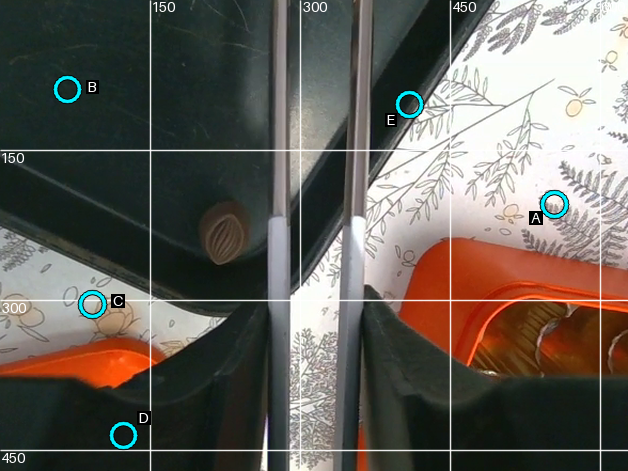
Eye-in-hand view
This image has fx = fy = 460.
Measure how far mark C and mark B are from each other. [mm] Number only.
90
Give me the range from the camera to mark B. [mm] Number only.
172
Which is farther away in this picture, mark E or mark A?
mark A
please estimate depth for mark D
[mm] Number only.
39
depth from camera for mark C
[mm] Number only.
202
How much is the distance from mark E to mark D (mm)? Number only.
160
